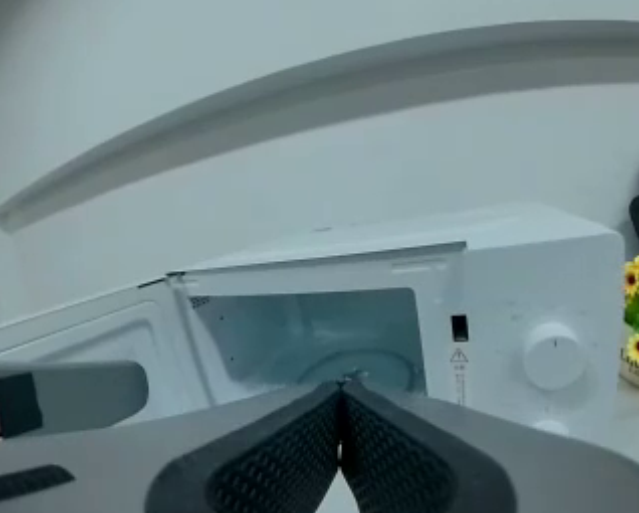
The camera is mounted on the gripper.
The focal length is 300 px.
farther from lens, the surface at column 85, row 242 or the surface at column 392, row 459: the surface at column 85, row 242
proximity winner the surface at column 242, row 206 vs the surface at column 515, row 369: the surface at column 515, row 369
the surface at column 569, row 391 depth (from camera): 15.5 cm
the surface at column 392, row 459 distance from the surface at column 515, row 369: 14.0 cm
viewer distance to the surface at column 360, row 85: 89.1 cm
estimated depth of the surface at column 366, row 353: 49.2 cm
